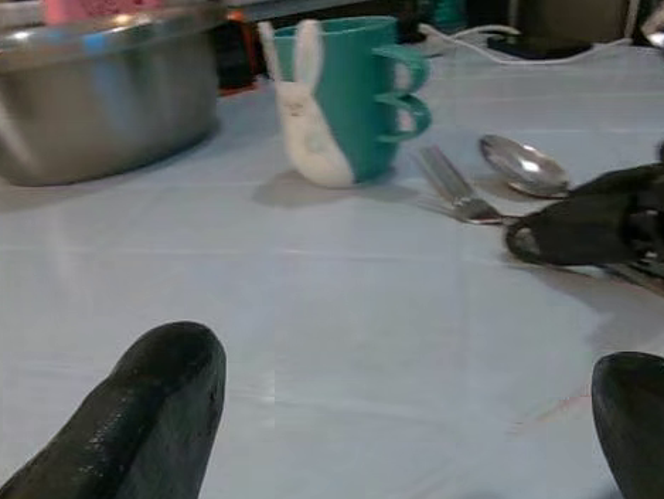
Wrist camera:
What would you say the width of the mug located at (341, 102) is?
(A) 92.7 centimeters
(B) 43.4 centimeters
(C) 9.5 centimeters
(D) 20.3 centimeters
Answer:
C
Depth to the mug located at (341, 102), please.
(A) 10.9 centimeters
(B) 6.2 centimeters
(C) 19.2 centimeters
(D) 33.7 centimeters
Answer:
D
